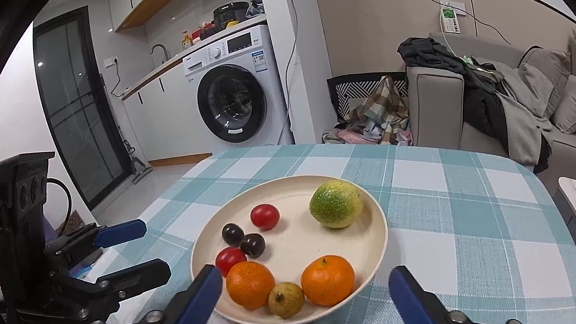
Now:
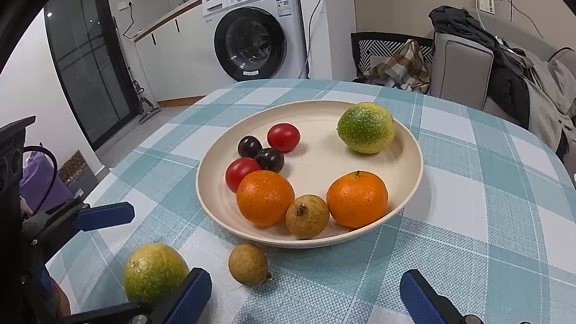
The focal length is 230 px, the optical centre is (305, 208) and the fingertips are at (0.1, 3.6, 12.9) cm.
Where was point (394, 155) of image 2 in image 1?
[364, 225]
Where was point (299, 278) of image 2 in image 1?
out of view
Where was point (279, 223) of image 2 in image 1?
[263, 306]
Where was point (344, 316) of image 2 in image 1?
out of view
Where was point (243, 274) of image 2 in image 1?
out of view
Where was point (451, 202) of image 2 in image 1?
[420, 262]
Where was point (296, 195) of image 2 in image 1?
[276, 281]
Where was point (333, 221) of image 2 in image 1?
[308, 301]
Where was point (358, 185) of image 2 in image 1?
[325, 271]
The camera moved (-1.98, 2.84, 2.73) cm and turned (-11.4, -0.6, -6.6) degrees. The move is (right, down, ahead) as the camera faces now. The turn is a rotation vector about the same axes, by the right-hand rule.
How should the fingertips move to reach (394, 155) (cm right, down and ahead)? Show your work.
Match in image 1: (364, 225)
Lens distortion: too large to triangulate
Depth ≈ 19.8 cm
Right of the camera ≈ 8.2 cm
Down from the camera ≈ -5.0 cm
Offset = (right, down, depth) − fingertips = (8.2, -5.0, 19.8) − (0.1, 3.6, 12.9) = (8.1, -8.6, 6.9) cm
Is that point where the fingertips would close? no
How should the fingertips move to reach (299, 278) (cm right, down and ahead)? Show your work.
Match in image 1: out of view, so can't triangulate
Depth ≈ 14.0 cm
Right of the camera ≈ -0.3 cm
Down from the camera ≈ 4.4 cm
Offset = (right, down, depth) − fingertips = (-0.3, 4.4, 14.0) − (0.1, 3.6, 12.9) = (-0.4, 0.8, 1.1) cm
Is that point where the fingertips would close? maybe
